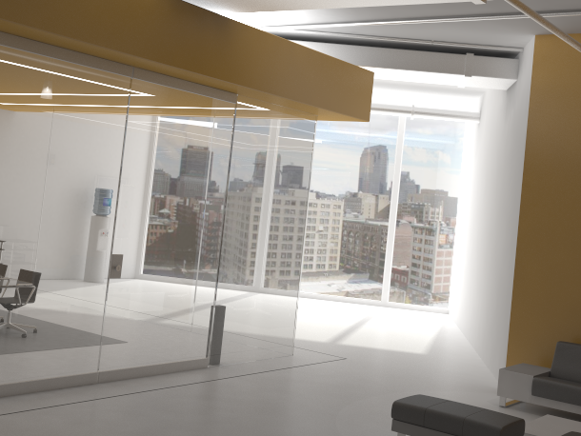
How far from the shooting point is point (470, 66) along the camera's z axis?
11845 mm

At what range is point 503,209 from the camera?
12045mm

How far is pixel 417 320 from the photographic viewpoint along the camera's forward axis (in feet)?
55.8

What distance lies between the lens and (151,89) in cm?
899

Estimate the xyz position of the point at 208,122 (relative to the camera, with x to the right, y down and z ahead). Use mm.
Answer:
(-957, -1113, 9765)

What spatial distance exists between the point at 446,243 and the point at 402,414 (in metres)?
11.6

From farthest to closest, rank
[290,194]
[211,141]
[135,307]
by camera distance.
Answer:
[290,194] → [211,141] → [135,307]

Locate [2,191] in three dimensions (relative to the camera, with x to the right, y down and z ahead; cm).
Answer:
(-260, -24, 764)

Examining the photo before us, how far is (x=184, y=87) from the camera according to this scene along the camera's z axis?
9.37 metres

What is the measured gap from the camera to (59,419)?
7337mm

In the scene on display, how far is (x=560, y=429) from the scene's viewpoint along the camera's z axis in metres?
8.19

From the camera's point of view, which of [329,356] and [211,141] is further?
[329,356]

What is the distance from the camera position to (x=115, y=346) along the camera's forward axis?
8952mm

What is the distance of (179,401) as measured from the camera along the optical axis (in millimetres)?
8401

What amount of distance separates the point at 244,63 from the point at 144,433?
423 cm

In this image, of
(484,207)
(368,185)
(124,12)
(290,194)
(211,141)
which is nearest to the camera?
(124,12)

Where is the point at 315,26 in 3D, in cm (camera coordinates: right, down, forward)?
(34, -260, 1128)

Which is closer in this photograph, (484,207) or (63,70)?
(63,70)

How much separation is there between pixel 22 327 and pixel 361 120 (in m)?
5.56

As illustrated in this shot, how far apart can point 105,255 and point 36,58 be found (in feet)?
6.99

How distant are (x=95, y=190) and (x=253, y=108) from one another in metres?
2.65

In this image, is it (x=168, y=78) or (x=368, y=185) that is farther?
(x=368, y=185)

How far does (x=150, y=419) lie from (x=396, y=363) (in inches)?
196
